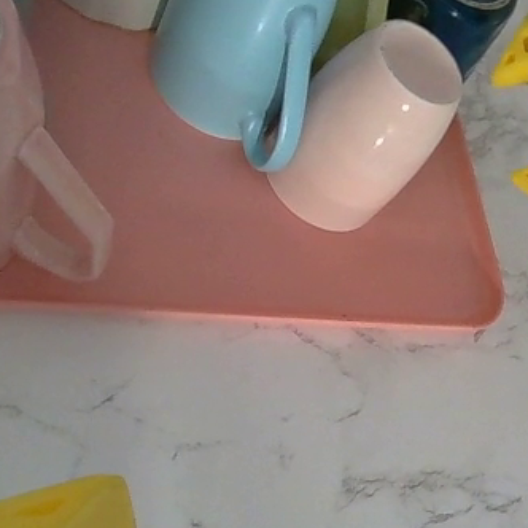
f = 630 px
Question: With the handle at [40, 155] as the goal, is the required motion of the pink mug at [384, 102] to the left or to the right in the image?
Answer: Left.

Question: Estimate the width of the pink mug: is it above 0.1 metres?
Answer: No.

